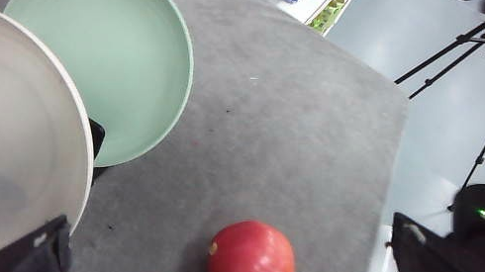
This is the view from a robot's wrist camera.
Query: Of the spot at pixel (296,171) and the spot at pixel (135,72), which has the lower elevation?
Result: spot at pixel (296,171)
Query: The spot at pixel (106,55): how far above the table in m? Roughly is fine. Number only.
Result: 0.09
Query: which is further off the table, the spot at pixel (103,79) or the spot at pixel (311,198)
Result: spot at pixel (103,79)
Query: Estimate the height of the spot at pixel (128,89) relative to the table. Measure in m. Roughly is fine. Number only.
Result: 0.08
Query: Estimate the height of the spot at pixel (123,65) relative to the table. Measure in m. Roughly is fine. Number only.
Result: 0.09
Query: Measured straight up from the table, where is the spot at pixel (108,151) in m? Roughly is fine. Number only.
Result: 0.04
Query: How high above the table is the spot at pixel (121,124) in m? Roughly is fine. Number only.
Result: 0.05
